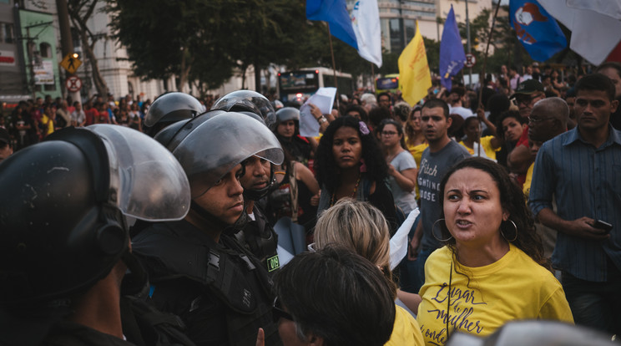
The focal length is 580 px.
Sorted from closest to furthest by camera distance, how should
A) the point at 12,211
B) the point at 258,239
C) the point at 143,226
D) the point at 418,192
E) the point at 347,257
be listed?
the point at 12,211, the point at 347,257, the point at 143,226, the point at 258,239, the point at 418,192

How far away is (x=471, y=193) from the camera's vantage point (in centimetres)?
277

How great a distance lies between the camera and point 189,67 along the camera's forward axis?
27.1 meters

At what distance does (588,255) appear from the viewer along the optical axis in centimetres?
368

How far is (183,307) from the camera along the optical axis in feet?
6.75

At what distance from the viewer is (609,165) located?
366 cm

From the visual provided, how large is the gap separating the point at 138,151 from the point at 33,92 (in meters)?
37.9

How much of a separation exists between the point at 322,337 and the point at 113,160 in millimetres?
817

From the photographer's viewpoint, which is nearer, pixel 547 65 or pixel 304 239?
pixel 304 239

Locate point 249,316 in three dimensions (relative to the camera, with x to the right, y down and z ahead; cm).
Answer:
(-23, 53, 214)

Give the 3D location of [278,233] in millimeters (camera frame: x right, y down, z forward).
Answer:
(-222, 418, 4016)

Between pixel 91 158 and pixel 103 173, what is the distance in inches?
1.9

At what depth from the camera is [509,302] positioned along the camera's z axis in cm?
258

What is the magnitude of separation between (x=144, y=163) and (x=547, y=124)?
151 inches

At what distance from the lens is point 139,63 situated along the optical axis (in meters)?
27.4

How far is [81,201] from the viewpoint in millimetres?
1358

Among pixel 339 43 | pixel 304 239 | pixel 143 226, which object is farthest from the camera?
pixel 339 43

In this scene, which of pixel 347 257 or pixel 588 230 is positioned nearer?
pixel 347 257

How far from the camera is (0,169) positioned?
1367 millimetres

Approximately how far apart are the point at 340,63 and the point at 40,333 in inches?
2201

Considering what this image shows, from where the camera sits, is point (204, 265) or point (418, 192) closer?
point (204, 265)

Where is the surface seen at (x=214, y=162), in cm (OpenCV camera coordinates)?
(-39, -4, 235)

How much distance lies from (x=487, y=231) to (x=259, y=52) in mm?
29639
